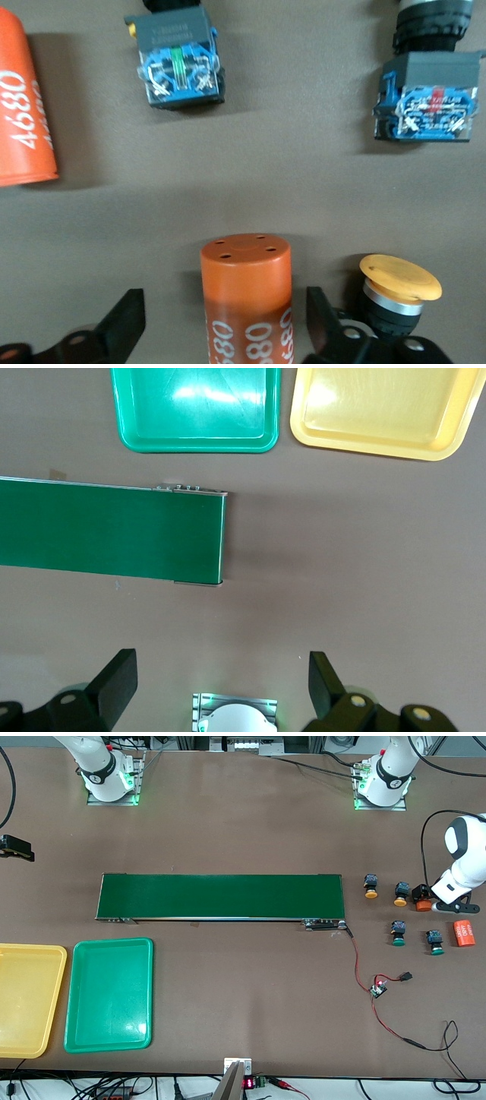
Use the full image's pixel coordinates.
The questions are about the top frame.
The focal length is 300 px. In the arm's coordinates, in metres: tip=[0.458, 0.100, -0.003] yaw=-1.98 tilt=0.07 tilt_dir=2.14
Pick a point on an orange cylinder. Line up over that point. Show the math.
Orange cylinder: at (247, 299)
Where the gripper would land: (227, 296)
Error right in the image ≈ 0.012 m
Error up in the image ≈ 0.017 m
Image right, in the arm's axes = (cos(yaw), sin(yaw)) = (cos(-1.98), sin(-1.98)) = (-0.398, -0.917)
Image up, in the arm's axes = (-sin(yaw), cos(yaw)) = (0.917, -0.398)
Move = error right · image right + error up · image up = 0.012 · (-0.398, -0.917) + 0.017 · (0.917, -0.398) = (0.011, -0.018) m
New position = tip + move = (0.458, 0.100) + (0.011, -0.018) = (0.469, 0.082) m
Length of the move = √(0.011² + (-0.018)²) = 0.021 m
Lined up to begin with (within 0.02 m)? 0.021 ≥ 0.02, so no
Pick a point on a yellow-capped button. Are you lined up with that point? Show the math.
Yellow-capped button: at (399, 292)
Where the gripper would land: (227, 296)
Error right in the image ≈ 0.085 m
Error up in the image ≈ 0.012 m
Image right, in the arm's axes = (cos(yaw), sin(yaw)) = (cos(-1.98), sin(-1.98)) = (-0.398, -0.917)
Image up, in the arm's axes = (-sin(yaw), cos(yaw)) = (0.917, -0.398)
Move = error right · image right + error up · image up = 0.085 · (-0.398, -0.917) + 0.012 · (0.917, -0.398) = (-0.023, -0.083) m
New position = tip + move = (0.458, 0.100) + (-0.023, -0.083) = (0.435, 0.017) m
Length of the move = √((-0.023)² + (-0.083)²) = 0.086 m
Lined up (within 0.02 m)? 0.086 ≥ 0.02, so no
